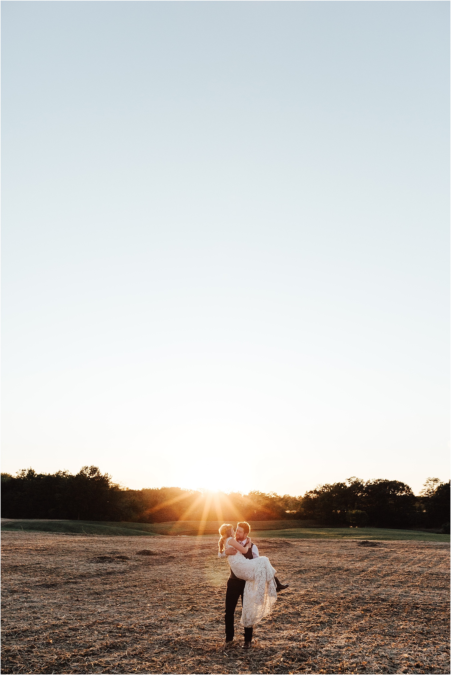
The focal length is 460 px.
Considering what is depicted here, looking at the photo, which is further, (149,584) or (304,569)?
(304,569)

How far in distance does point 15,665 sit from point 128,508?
70499 millimetres

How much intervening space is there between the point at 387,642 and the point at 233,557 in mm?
4355

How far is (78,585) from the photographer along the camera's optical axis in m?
16.5

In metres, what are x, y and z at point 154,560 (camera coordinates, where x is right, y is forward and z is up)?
(-3.84, 24.59, -12.07)

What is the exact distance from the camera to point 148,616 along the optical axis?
12172 mm

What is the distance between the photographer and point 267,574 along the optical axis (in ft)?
32.2

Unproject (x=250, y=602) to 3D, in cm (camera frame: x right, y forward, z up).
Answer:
(52, 955, -557)

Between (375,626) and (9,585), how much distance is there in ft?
40.6

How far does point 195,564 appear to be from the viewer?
23.4 meters

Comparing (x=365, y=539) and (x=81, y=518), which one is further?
(x=81, y=518)

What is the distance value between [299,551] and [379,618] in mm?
19076

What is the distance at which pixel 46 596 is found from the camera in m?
14.4

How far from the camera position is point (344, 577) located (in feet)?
65.2

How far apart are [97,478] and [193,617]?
64.0 meters

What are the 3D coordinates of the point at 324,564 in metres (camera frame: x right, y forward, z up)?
(5.21, 24.02, -12.00)

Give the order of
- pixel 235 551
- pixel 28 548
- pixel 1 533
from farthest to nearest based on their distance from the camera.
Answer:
pixel 1 533 → pixel 28 548 → pixel 235 551

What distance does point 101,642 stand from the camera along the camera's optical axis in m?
9.83

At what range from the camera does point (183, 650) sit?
9500mm

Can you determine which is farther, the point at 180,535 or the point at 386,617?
the point at 180,535

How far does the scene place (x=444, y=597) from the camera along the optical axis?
1655 cm

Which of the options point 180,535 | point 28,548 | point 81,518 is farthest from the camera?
point 81,518

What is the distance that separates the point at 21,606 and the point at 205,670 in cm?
719
